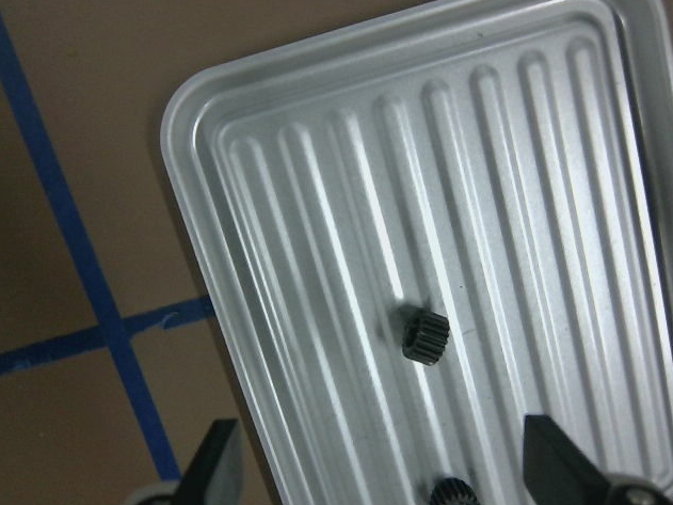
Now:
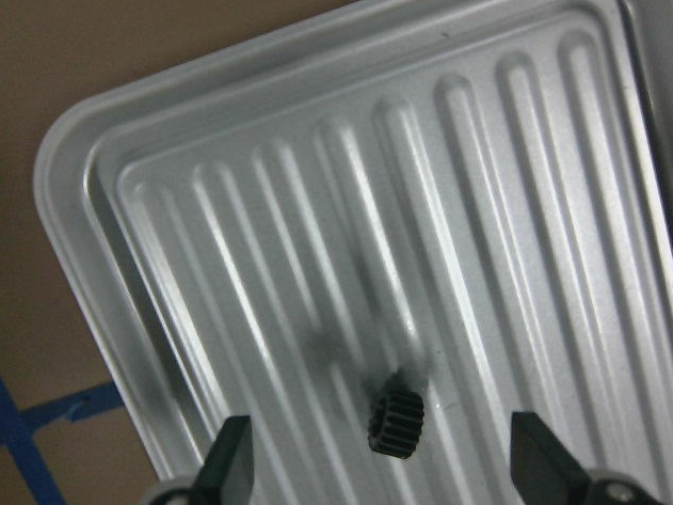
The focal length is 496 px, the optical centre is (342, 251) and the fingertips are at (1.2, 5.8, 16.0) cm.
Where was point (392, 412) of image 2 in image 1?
[424, 326]
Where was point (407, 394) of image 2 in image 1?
[437, 315]
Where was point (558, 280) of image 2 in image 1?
[558, 232]
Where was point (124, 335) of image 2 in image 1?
[216, 260]
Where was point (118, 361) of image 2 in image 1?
[212, 282]
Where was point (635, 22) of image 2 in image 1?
[626, 33]
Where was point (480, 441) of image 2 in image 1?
[490, 362]
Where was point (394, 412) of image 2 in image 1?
[426, 327]
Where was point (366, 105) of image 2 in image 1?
[416, 86]
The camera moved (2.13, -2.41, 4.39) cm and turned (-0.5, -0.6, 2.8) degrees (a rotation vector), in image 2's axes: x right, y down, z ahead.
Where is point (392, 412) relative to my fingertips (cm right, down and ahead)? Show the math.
Same point in image 1: (424, 326)
Lens distortion: small
Corrected for the turn = (424, 326) rotated by (0.5, 0.6, -2.8) degrees = (433, 317)
Parallax in y = 317 − 412 = -95 px
Pixels from centre = 317 − 251 = 66 px
Depth = (focal length × move down − pixels from centre × move ahead) ÷ parallax = (496 × (-2.41) − 66 × 4.39) ÷ (-95) = (-1195.36 − 289.74) ÷ (-95) = -1485.1 ÷ (-95) = 15.6 cm
Right of the camera = (x − centre x) × depth ÷ focal length = (392 − 342) × 15.6 ÷ 496 = 1.6 cm
Down from the camera = (y − centre y) × depth ÷ focal length = (412 − 251) × 15.6 ÷ 496 = 5.1 cm
From the fingertips = (right, down, depth) − fingertips = (1.6, 5.1, 15.6) − (1.2, 5.8, 16.0) = (0.4, -0.7, -0.4) cm
Between the fingers? yes
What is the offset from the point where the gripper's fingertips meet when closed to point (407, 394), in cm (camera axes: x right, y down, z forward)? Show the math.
Same point in image 1: (437, 315)
Lens distortion: small
Corrected for the turn = (437, 315) rotated by (0.5, 0.6, -2.8) degrees = (445, 306)
Parallax in y = 306 − 394 = -88 px
Pixels from centre = 306 − 251 = 55 px
Depth = (focal length × move down − pixels from centre × move ahead) ÷ parallax = (496 × (-2.41) − 55 × 4.39) ÷ (-88) = (-1195.36 − 241.45) ÷ (-88) = -1436.81 ÷ (-88) = 16.3 cm
Right of the camera = (x − centre x) × depth ÷ focal length = (407 − 342) × 16.3 ÷ 496 = 2.1 cm
Down from the camera = (y − centre y) × depth ÷ focal length = (394 − 251) × 16.3 ÷ 496 = 4.7 cm
From the fingertips = (right, down, depth) − fingertips = (2.1, 4.7, 16.3) − (1.2, 5.8, 16.0) = (0.9, -1.1, 0.3) cm
Between the fingers? maybe
